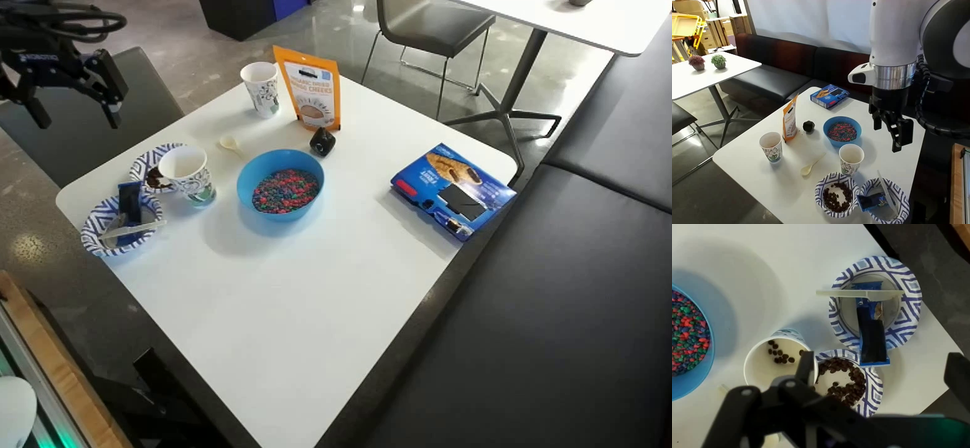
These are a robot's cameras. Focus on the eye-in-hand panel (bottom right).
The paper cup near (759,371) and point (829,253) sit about 20.5 cm from each other.
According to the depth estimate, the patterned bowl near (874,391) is 41.1 cm from the camera.
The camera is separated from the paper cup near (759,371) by 32.3 cm.
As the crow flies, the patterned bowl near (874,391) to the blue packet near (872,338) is 9.8 cm.
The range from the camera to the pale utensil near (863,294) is 36.8 cm.
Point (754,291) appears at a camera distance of 38.8 cm.
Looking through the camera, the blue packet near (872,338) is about 37.4 cm away.
